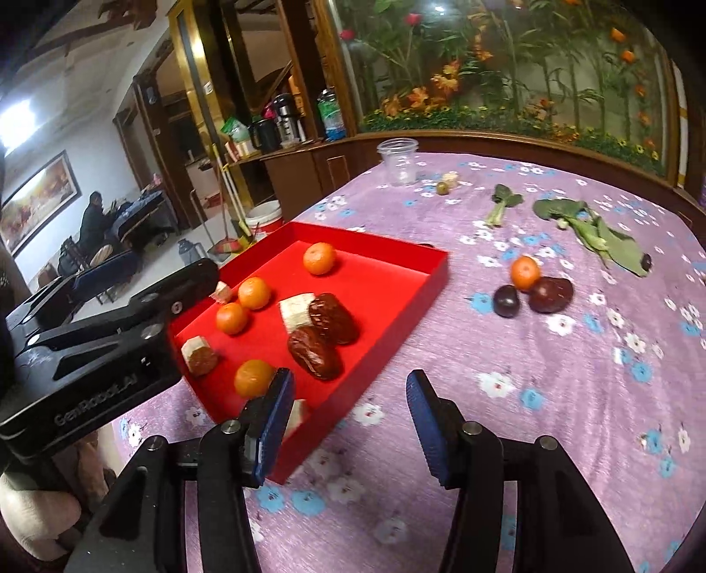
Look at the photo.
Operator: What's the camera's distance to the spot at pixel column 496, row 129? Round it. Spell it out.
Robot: ninety-five centimetres
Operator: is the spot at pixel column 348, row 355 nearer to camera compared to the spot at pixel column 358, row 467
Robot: no
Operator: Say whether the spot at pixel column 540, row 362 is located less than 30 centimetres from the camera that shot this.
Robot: yes
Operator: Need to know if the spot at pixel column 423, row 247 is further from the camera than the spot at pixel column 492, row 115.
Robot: no
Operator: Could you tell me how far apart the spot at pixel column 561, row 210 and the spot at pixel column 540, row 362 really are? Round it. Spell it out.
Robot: thirty centimetres
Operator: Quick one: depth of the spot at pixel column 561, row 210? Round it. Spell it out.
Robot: thirty centimetres
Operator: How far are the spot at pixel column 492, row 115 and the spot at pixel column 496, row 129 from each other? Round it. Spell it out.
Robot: eight centimetres
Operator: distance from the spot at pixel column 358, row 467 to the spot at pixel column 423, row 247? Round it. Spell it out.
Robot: twenty centimetres
